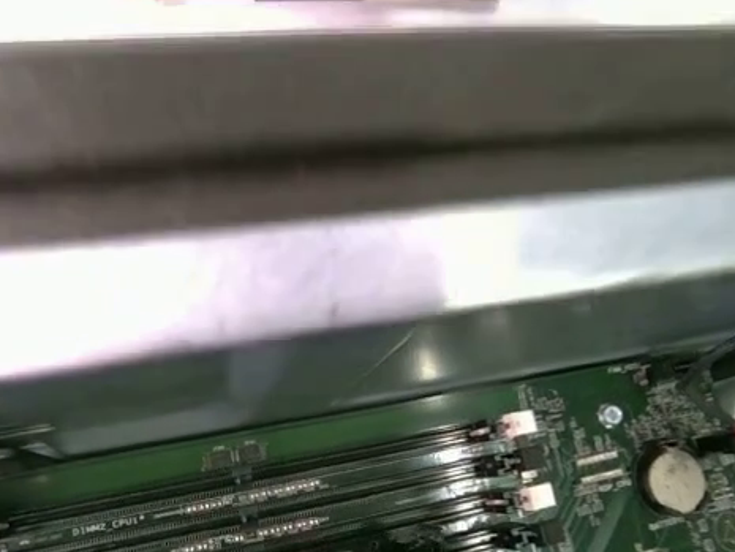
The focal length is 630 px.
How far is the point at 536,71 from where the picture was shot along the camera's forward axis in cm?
4.3

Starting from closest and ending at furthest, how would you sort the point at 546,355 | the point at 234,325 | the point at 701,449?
the point at 234,325, the point at 546,355, the point at 701,449

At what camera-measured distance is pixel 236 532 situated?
16.6 cm

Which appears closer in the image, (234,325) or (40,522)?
(234,325)

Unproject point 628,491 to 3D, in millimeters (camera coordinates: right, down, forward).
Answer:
(84, 69, 196)

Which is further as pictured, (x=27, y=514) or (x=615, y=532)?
(x=615, y=532)

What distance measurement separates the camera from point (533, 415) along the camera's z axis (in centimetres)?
17.9

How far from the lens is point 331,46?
0.130ft

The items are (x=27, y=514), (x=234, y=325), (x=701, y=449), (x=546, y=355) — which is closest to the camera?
(x=234, y=325)

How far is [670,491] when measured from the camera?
192mm

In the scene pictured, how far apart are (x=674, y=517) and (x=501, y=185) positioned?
19.8cm

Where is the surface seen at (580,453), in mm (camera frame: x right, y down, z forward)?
(68, 57, 196)

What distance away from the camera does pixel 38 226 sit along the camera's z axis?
33 millimetres

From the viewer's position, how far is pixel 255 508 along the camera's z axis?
169 mm

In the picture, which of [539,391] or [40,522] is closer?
[40,522]

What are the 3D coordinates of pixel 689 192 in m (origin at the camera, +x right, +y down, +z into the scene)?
(0.023, -0.006, 0.044)

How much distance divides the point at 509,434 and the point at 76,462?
0.393ft

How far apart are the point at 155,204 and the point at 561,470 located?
18.6 cm

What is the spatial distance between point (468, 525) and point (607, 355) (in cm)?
7.2

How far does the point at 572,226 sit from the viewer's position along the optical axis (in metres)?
0.041

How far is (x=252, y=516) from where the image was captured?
0.550 feet

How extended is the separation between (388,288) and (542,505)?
0.506 feet

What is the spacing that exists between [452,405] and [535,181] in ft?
0.515
